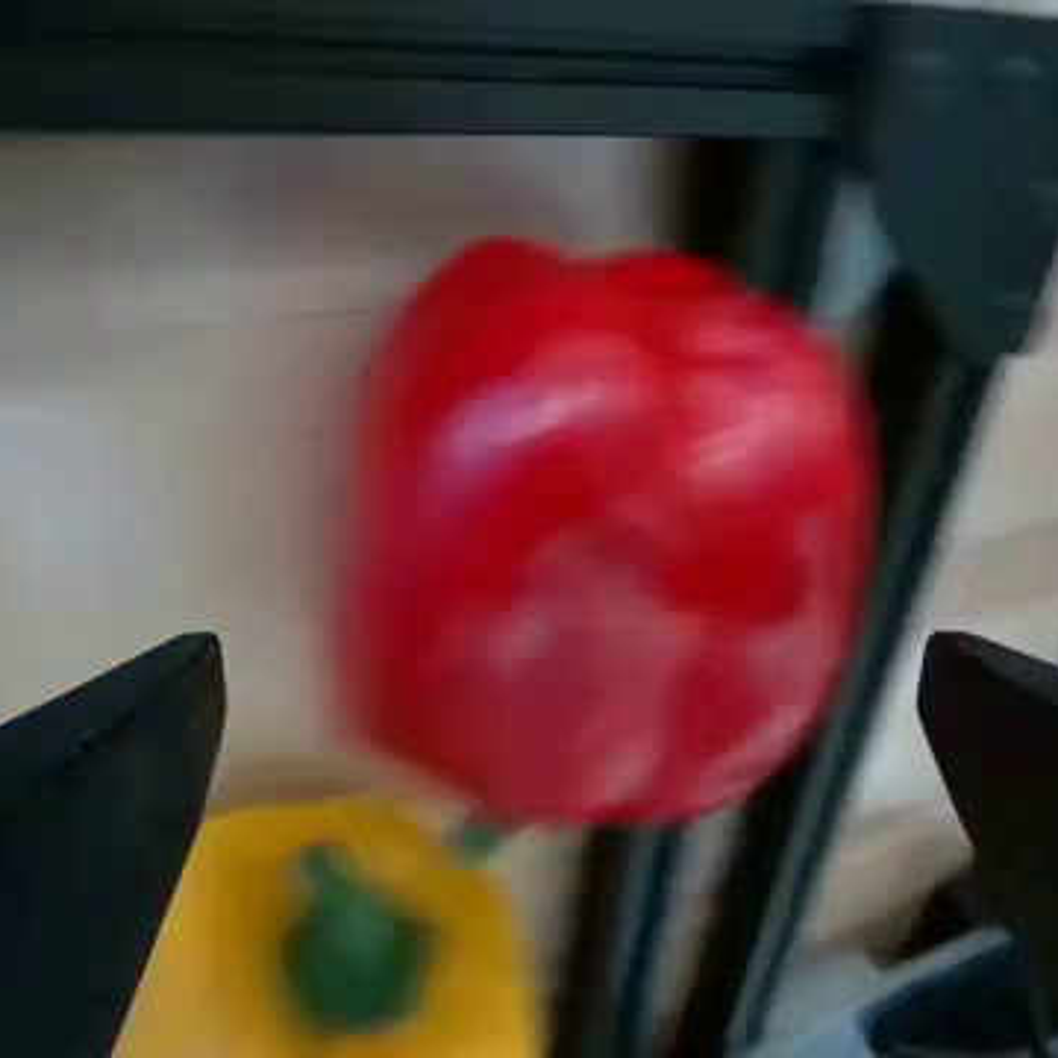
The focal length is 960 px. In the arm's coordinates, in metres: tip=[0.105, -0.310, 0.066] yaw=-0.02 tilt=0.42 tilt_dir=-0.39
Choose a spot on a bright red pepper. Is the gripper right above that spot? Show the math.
Bright red pepper: at (601, 530)
Going straight down, the gripper lands at: (542, 616)
Error right in the picture ≈ 0.009 m
Error up in the picture ≈ 0.010 m
Picture right, in the arm's axes = (cos(yaw), sin(yaw)) = (cos(-0.02), sin(-0.02)) = (1.000, -0.020)
Picture up, in the arm's axes = (-sin(yaw), cos(yaw)) = (0.020, 1.000)
Move = error right · picture right + error up · picture up = 0.009 · (1.000, -0.020) + 0.010 · (0.020, 1.000) = (0.009, 0.010) m
New position = tip + move = (0.105, -0.310) + (0.009, 0.010) = (0.114, -0.300) m
Length of the move = √(0.009² + 0.010²) = 0.013 m
Lined up (within 0.02 m)? 0.013 < 0.02, so yes
